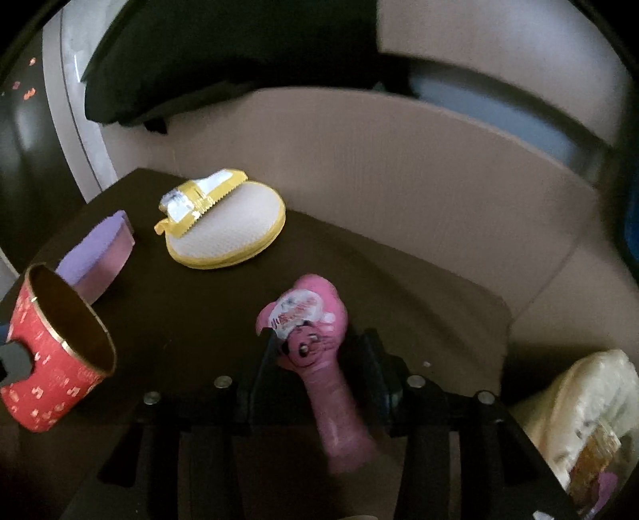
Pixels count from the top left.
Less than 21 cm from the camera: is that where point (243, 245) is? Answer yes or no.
yes
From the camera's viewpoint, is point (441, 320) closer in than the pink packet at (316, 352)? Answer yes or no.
no
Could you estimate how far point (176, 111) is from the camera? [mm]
173 mm
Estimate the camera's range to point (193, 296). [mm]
152 mm
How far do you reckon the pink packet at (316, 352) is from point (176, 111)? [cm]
24.5 cm
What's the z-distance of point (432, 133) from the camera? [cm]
10.6 cm
